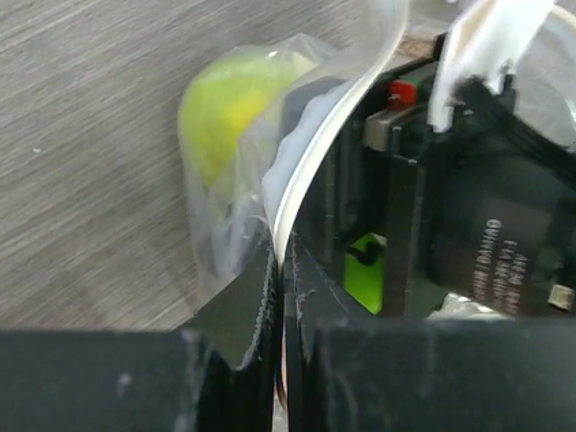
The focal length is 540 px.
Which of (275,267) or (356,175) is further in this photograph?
(356,175)

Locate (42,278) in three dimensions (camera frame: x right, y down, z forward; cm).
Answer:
(-12.1, 3.1, 26.7)

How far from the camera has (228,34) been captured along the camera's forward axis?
0.30 metres

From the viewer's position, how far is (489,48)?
15.2 centimetres

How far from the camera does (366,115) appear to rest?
156mm

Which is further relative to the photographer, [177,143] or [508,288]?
[177,143]

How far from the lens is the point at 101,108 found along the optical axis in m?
0.28

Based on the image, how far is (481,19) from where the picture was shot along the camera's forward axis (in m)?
0.14

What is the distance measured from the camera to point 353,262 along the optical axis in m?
0.19

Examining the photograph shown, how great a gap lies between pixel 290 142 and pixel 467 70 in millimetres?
57

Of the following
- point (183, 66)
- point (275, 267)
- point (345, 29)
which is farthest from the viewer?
point (345, 29)

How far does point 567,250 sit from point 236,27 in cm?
22.5

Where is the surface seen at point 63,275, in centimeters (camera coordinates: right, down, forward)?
(-11.2, 3.0, 27.0)

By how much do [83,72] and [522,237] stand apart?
231mm

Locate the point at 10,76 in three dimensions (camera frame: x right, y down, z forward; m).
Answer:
(-0.141, -0.070, 0.268)

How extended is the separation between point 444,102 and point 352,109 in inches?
1.13

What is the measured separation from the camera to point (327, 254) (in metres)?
0.17

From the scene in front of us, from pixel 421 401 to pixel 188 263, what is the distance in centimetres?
26.3

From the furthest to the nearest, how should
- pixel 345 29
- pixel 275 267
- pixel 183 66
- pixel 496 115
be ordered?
1. pixel 345 29
2. pixel 183 66
3. pixel 496 115
4. pixel 275 267

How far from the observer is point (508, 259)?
0.15 m

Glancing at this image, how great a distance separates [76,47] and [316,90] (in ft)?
0.59

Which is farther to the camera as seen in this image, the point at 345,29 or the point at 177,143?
the point at 345,29

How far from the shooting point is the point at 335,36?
12.60 inches
